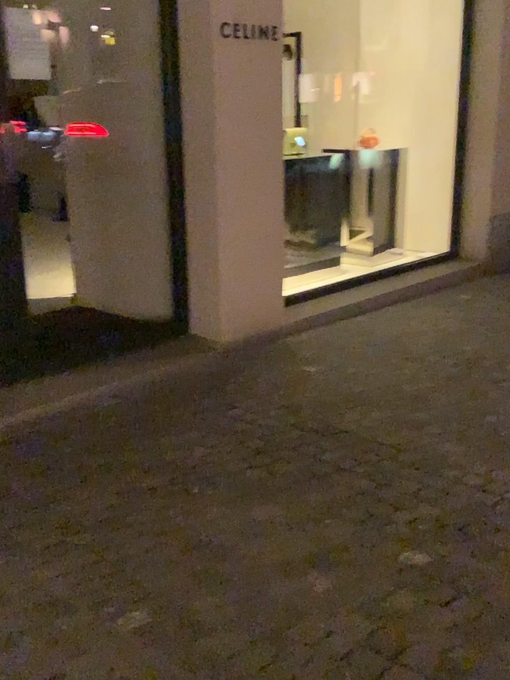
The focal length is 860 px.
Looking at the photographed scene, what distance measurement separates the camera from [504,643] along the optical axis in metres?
2.31

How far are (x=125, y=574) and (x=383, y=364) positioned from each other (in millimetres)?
2273

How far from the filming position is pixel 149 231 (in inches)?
189

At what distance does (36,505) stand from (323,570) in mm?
1074

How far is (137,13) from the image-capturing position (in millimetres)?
4425

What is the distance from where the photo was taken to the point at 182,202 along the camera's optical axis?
15.4 feet

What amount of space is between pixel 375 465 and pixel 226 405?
0.89 metres

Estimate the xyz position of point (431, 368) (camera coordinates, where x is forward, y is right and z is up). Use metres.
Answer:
(4.51, 0.94, -0.15)

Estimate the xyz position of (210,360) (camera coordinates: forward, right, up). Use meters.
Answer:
(4.57, -0.24, -0.11)

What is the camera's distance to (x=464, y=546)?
9.22ft

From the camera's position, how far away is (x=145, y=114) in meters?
4.58

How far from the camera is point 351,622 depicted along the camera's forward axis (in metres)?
2.41

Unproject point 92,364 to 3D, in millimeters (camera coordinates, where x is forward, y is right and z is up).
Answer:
(4277, -802, -121)

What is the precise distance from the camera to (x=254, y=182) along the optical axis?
4716 millimetres

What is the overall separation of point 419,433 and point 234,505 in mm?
1031

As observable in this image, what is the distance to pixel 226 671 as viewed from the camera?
7.25 feet
